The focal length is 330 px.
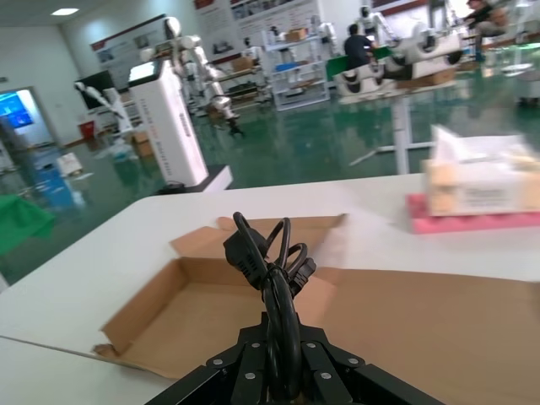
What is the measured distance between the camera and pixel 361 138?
3410 millimetres

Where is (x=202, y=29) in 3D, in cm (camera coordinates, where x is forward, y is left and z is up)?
(656.6, 138.7, 348.8)

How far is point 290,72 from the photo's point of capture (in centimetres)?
558.2

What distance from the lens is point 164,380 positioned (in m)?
0.413

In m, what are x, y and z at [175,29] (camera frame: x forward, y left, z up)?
(2.548, 0.742, 1.362)

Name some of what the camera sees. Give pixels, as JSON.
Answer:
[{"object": "cord", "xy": [272, 277]}]

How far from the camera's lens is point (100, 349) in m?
0.447

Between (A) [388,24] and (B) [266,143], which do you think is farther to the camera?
(A) [388,24]

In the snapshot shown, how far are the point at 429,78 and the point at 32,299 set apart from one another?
1.727 metres

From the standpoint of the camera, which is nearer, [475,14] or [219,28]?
[475,14]

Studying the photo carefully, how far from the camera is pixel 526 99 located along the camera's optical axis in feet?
8.716

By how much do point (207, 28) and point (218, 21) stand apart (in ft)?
0.801

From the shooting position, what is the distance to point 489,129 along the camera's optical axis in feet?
8.303

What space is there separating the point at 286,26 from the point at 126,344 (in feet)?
22.335

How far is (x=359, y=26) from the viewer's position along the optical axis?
5058mm

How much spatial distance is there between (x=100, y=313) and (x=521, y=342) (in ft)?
1.972

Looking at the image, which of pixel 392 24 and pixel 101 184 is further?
pixel 392 24

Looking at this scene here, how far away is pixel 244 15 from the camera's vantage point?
20.814 feet
